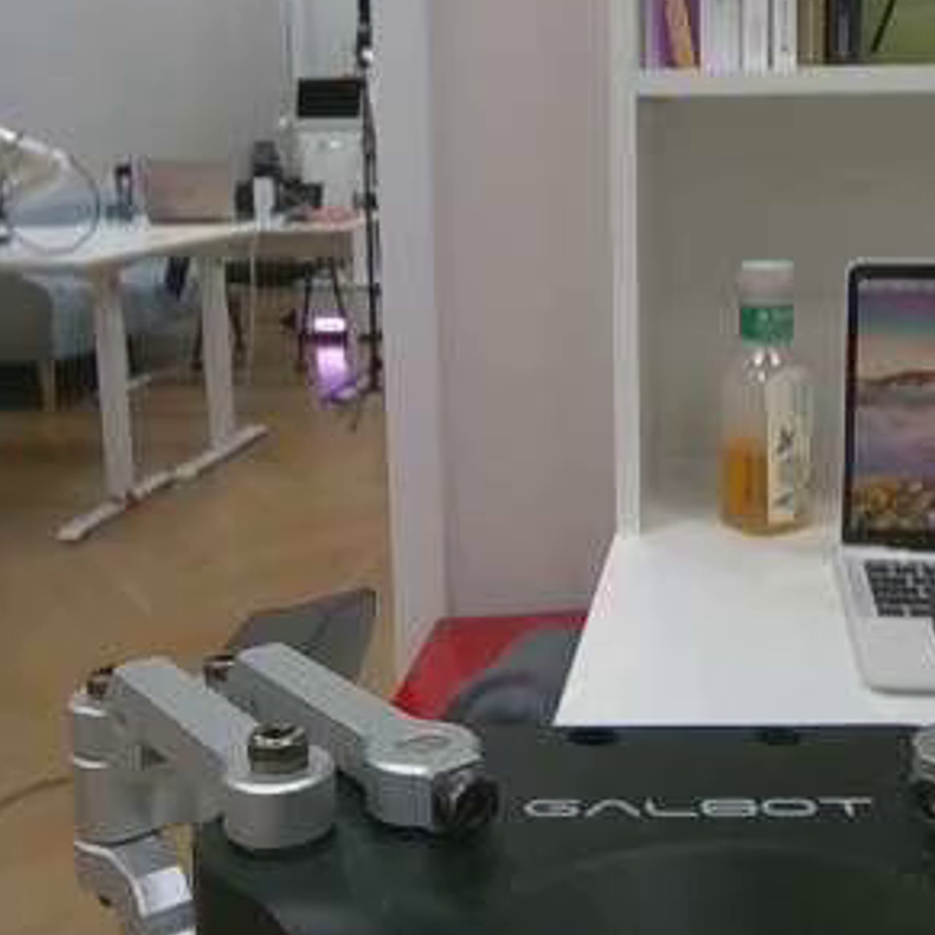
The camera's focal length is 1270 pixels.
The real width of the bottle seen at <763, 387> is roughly 6.4 centimetres.
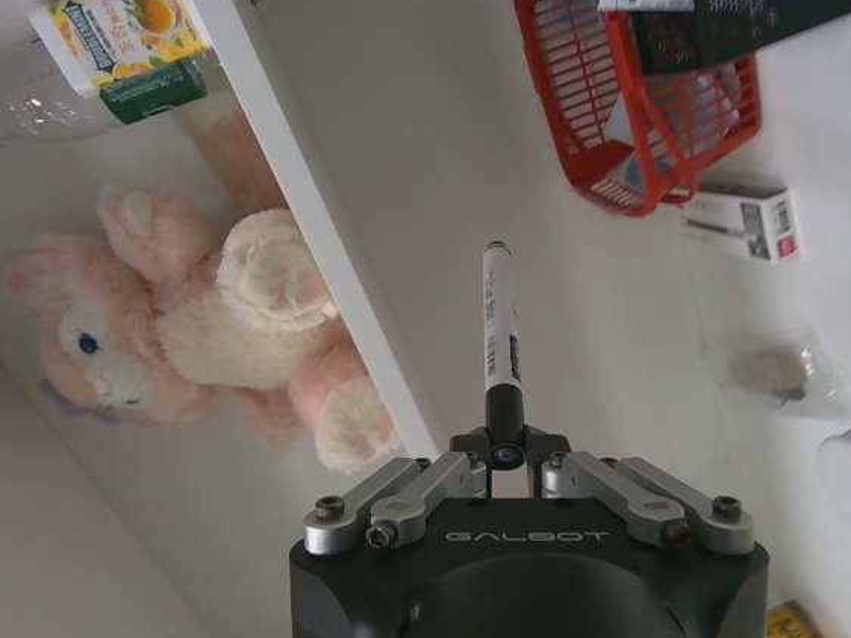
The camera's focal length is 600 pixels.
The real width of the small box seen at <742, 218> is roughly 6.1 centimetres.
